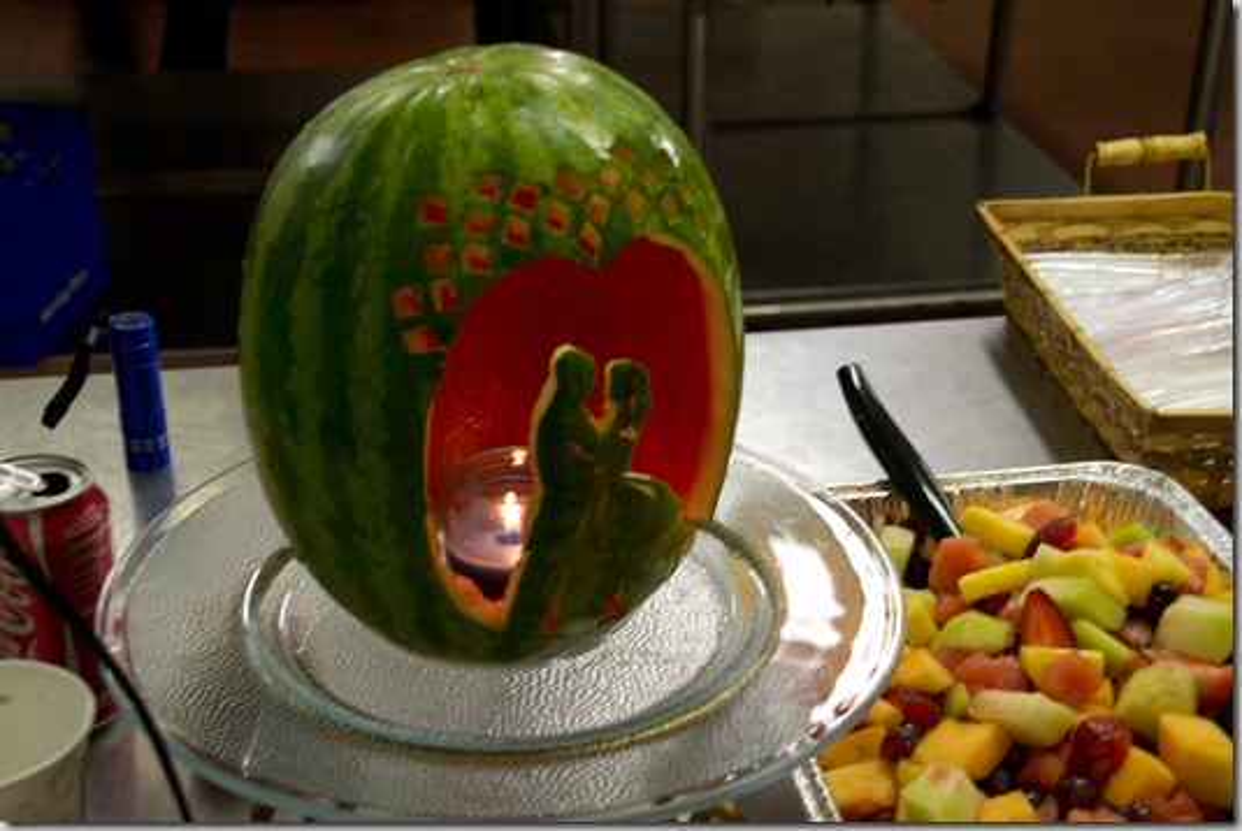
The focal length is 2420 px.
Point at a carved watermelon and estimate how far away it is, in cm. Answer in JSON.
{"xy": [490, 342], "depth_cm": 117.8}
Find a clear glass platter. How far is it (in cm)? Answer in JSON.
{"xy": [530, 723], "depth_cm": 113.0}
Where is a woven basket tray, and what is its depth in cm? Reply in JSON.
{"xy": [1080, 353], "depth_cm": 153.9}
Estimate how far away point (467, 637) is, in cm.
114.0
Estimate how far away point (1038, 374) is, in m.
1.65
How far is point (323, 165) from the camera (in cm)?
110.0
